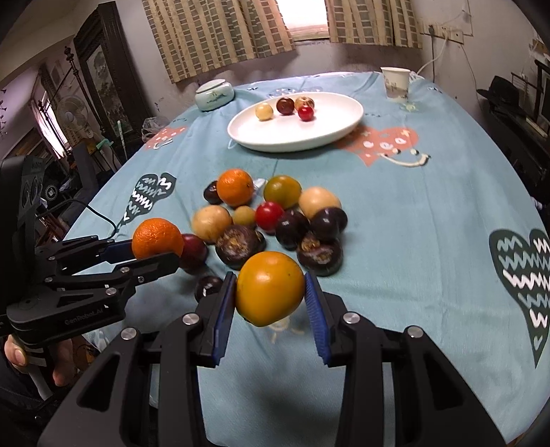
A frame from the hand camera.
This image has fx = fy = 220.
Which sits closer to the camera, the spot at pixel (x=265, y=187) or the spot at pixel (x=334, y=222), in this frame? The spot at pixel (x=334, y=222)
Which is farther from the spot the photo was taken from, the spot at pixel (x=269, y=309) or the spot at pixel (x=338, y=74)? The spot at pixel (x=338, y=74)
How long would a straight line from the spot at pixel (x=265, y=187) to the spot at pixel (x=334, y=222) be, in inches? 3.9 inches
